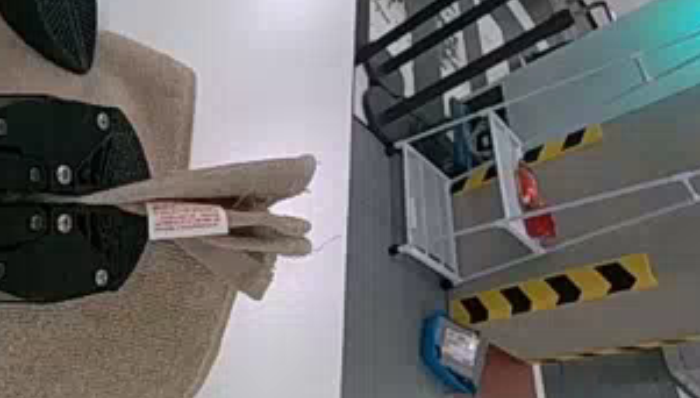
Query: Work out how far point (608,385) is from the camera's viewpoint. Roughly is fine. Answer in a sentence.
Result: It's roughly 3.8 meters from the lens.
Query: Work out how far point (426,368) is from the camera's viewpoint. Roughly is fine. Answer in a sentence.
Result: It's roughly 2.0 meters from the lens.
Query: Work out how far point (566,375) is from the camera's viewpoint. Roughly is fine. Answer in a sentence.
Result: It's roughly 3.2 meters from the lens.
Query: Work out how far point (119,364) is from the camera's viewpoint. Roughly is fine. Answer in a sentence.
Result: It's roughly 0.3 meters from the lens.
Query: Work out how far point (96,57) is from the camera's viewpoint. Roughly is fine. Answer in a sentence.
Result: It's roughly 0.3 meters from the lens.
